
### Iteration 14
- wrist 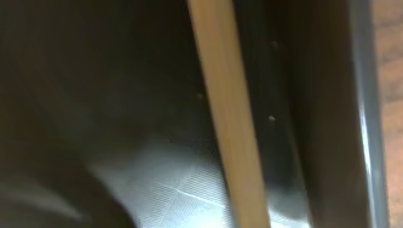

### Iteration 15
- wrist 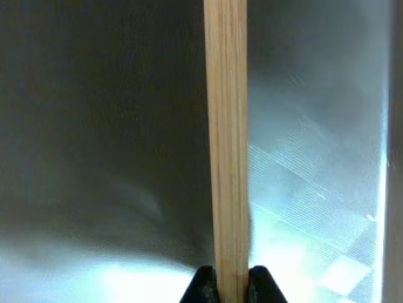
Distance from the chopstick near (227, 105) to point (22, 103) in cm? 4.2cm
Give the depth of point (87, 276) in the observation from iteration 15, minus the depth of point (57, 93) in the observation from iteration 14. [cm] 2.0cm

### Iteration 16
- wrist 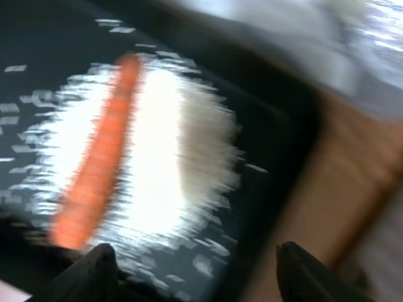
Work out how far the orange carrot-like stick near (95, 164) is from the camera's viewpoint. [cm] 18.0cm

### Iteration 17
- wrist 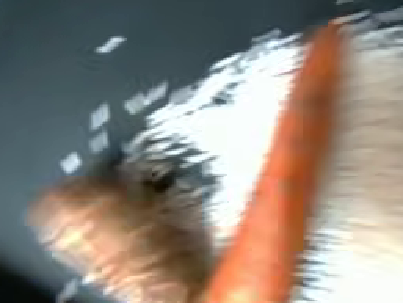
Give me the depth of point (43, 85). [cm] 20.8cm
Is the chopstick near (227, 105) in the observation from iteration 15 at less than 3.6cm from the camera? Nope
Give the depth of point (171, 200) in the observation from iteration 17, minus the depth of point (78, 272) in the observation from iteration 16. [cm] 12.6cm
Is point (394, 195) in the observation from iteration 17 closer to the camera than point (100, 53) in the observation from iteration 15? Nope
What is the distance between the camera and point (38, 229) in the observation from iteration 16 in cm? 19.6cm
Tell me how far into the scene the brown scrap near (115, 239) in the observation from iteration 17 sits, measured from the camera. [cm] 19.1cm
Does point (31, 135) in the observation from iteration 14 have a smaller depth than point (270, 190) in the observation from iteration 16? Yep
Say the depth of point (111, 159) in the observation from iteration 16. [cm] 18.5cm
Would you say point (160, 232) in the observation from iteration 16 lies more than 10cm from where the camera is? Yep
